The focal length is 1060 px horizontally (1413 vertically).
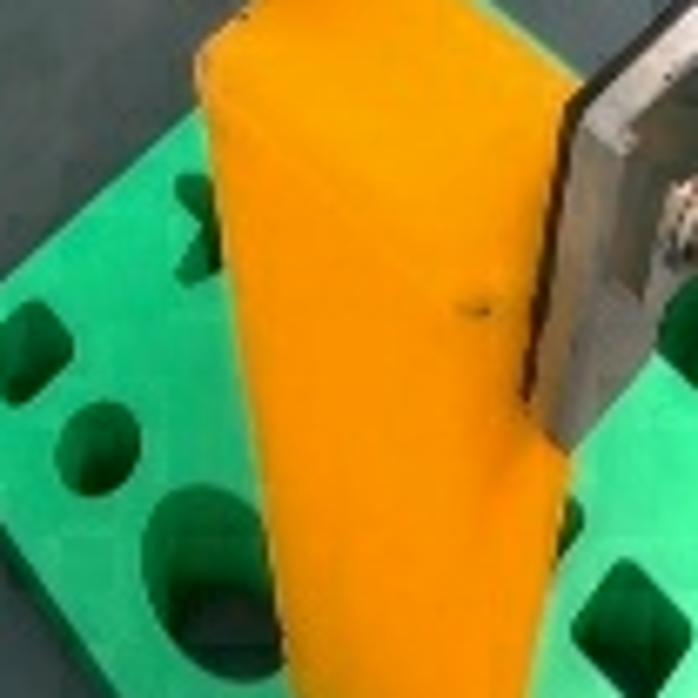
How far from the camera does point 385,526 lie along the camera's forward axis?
0.16m

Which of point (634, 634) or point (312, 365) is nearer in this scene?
point (312, 365)

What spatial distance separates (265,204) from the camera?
0.453 feet

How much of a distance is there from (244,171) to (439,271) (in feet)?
0.11

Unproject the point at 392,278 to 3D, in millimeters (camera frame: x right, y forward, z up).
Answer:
(5, 124, 6)

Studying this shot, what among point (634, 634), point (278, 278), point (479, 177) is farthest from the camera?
point (634, 634)

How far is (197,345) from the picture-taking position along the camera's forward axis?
0.34 meters

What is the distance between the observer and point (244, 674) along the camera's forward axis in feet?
1.11

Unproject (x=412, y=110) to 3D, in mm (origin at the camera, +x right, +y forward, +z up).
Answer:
(8, 129, 21)

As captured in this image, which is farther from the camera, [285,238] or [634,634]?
[634,634]

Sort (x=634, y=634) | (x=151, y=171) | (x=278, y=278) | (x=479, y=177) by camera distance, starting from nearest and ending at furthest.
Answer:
1. (x=479, y=177)
2. (x=278, y=278)
3. (x=634, y=634)
4. (x=151, y=171)

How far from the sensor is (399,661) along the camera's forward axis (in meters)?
0.19

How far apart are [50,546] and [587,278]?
0.757ft

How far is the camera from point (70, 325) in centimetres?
34.4

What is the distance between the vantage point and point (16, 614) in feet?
1.16

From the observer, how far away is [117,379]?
333 mm

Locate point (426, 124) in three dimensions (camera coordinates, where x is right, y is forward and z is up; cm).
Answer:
(0.9, 12.8, 2.0)

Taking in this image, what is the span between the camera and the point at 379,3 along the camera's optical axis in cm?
13.7

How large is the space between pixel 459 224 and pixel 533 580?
7.8 cm

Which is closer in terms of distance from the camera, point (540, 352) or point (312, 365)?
point (540, 352)

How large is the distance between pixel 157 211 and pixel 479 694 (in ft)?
0.69

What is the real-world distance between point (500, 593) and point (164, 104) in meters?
0.30

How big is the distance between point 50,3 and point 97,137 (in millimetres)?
41
